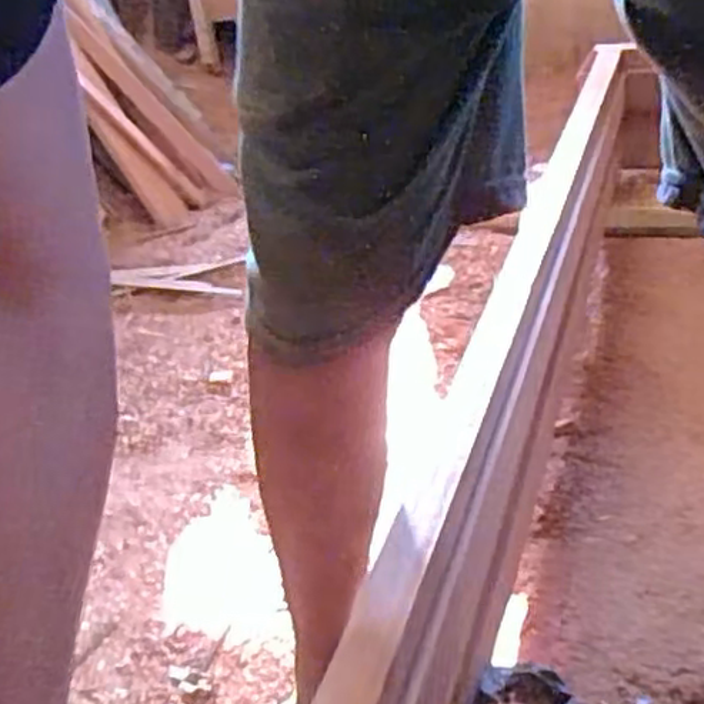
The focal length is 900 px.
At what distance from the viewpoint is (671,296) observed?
1476mm

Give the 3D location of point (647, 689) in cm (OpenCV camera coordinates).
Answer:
(27.1, 30.9, 79.8)

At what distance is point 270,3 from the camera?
49.9 centimetres

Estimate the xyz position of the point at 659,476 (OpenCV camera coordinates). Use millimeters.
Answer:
(373, 152, 1069)

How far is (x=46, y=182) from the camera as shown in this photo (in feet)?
0.927

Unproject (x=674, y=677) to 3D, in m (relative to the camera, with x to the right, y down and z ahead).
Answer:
(0.296, 0.299, 0.799)

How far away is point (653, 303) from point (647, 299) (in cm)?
1.4

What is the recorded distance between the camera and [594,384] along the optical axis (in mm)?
1266

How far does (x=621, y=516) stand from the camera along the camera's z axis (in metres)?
1.016

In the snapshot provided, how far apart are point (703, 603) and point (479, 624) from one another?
31.4 centimetres

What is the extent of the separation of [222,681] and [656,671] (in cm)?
41.8

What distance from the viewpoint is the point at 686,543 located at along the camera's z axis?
96.3 centimetres

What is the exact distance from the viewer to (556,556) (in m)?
0.971

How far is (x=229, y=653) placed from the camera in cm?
91.5

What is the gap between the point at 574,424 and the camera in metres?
1.164
